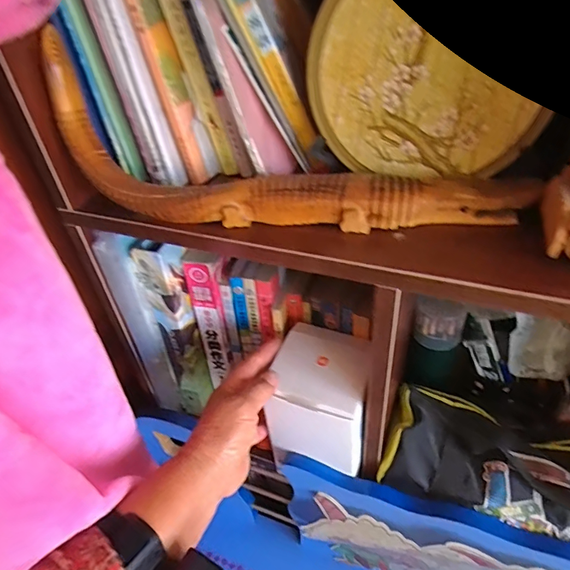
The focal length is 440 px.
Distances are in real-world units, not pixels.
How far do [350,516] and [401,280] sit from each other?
0.974 ft

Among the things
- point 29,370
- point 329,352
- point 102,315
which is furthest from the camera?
point 102,315

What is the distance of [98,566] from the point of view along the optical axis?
0.28 metres

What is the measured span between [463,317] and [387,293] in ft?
0.67

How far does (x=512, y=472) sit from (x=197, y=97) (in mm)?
448

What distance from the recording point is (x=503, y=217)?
0.32 meters

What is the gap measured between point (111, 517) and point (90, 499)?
28 mm

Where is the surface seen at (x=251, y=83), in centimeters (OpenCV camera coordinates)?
(-2.7, -16.2, 35.3)

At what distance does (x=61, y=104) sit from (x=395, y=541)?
501 mm

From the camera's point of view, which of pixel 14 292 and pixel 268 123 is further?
pixel 268 123

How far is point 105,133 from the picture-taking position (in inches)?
15.44

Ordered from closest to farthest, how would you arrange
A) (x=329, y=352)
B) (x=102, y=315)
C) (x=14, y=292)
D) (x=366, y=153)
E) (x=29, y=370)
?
(x=14, y=292) < (x=29, y=370) < (x=366, y=153) < (x=329, y=352) < (x=102, y=315)

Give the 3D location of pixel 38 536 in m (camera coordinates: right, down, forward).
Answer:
(-0.148, 0.151, 0.263)

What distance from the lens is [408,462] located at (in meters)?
0.43

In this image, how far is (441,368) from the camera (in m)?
0.52

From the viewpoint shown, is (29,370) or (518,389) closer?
(29,370)

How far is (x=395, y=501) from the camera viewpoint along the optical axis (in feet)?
1.46

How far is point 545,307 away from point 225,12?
302 millimetres

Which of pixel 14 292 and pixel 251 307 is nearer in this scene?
pixel 14 292

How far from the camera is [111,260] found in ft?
1.33

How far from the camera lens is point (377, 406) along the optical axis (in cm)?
39.8

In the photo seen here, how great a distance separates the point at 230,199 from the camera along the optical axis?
1.118 feet

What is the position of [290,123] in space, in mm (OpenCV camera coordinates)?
(5, -140, 379)
